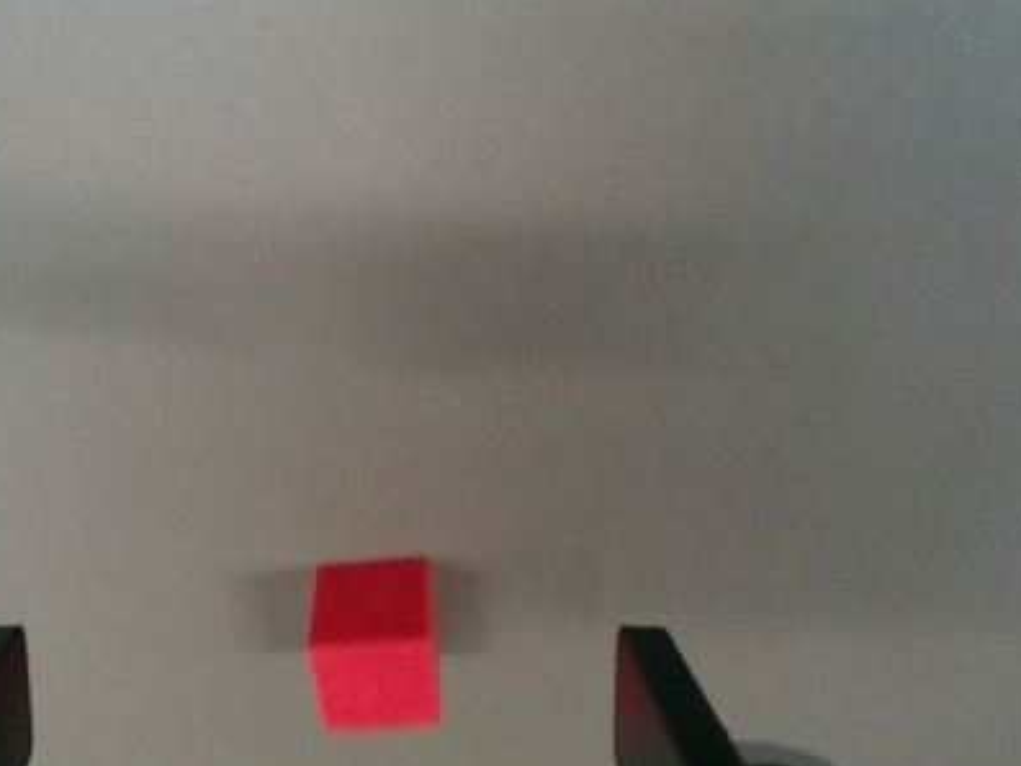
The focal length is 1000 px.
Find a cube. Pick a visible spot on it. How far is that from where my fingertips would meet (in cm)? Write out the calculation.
Where the fingertips would meet: at (323, 690), depth ≈ 16.4 cm
Cube: at (374, 641), depth ≈ 27.1 cm
Ahead = object depth − fingertip depth = 27.1 − 16.4 = 10.7 cm
Right of the fingertips ≈ 0.7 cm
Down from the fingertips ≈ 2.7 cm
Straight-line distance = √(ahead² + right² + down²) = √(10.7² + 0.7² + 2.7²) = 11.1 cm
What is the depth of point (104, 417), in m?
0.274
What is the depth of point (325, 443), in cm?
27.5
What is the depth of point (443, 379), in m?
0.264
